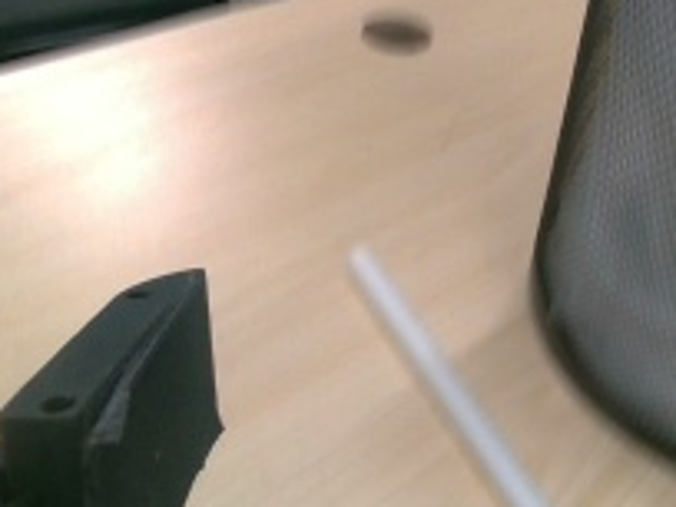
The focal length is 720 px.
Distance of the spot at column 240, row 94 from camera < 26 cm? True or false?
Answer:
False.
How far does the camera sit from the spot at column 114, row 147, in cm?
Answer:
About 38.3 cm.
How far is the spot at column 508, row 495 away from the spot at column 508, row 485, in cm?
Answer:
About 0.4 cm.
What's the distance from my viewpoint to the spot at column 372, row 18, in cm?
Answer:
About 51.0 cm.
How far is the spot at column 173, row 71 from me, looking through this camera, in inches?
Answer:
About 17.3 in.
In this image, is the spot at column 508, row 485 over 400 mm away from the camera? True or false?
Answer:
False.
